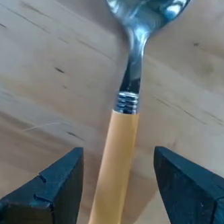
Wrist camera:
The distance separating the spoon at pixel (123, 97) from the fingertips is 1 in.
